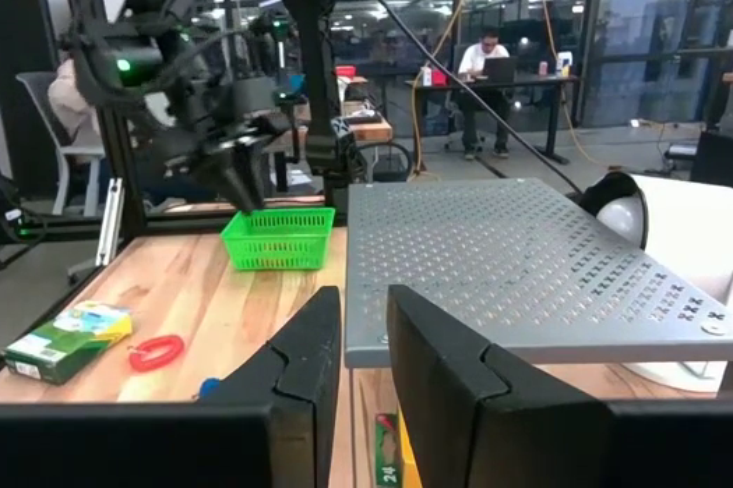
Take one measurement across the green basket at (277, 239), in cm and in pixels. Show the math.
True size ≈ 14.6 cm
Edge pixels: (224, 240), (328, 237)
Size in pixels = √((328 − 224)² + (240 − 237)²) = 104 px
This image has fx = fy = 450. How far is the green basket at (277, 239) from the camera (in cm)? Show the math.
Distance from the camera = focal length × true size ÷ size in pixels = 450 × 14.6 ÷ 104 = 63.2 cm
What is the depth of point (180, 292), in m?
0.59
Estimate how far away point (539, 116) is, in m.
4.37
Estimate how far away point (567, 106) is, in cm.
429.4
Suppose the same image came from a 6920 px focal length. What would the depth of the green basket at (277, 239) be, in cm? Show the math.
Distance from the camera = focal length × true size ÷ size in pixels = 6920 × 14.6 ÷ 104 = 971.5 cm
